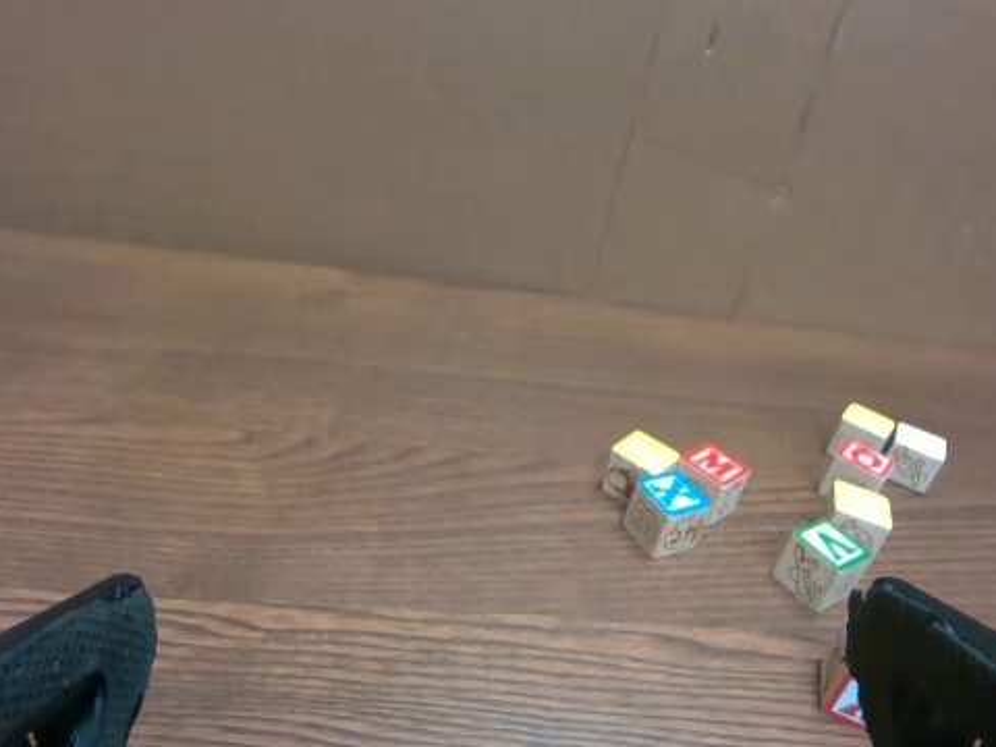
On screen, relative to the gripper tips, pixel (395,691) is lower.
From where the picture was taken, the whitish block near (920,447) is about 43.8 cm away.
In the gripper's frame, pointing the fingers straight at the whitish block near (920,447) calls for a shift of 27.7 cm right and 16.2 cm down.
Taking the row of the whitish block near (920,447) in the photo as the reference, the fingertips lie below it.
